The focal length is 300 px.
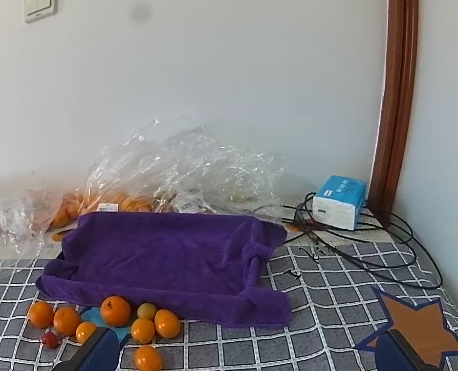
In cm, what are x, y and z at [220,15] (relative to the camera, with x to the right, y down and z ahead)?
(-2.2, -36.3, 56.3)

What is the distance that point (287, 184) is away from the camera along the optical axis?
70.5 cm

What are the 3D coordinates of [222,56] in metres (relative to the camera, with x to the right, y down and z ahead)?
(-0.017, -0.276, 0.596)

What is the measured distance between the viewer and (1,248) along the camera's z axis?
0.470 m

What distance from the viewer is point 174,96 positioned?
621mm

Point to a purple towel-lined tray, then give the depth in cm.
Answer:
(169, 258), 47.5 cm

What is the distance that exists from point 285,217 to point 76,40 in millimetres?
607

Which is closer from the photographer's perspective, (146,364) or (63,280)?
(146,364)

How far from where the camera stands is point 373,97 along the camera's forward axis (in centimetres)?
63.3

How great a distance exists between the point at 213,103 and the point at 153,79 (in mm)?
141

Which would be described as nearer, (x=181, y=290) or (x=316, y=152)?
(x=181, y=290)

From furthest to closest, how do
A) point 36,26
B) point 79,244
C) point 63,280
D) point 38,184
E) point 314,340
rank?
point 38,184 > point 36,26 > point 79,244 > point 63,280 > point 314,340

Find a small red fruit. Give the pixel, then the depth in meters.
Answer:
[49,340], 0.302 meters

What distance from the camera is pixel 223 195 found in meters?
0.615

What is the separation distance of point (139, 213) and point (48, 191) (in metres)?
0.258

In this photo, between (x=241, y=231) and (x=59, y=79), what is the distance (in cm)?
53.4

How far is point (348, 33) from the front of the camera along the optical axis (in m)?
0.578

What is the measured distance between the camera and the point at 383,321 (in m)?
0.337

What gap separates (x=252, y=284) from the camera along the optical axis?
379 millimetres
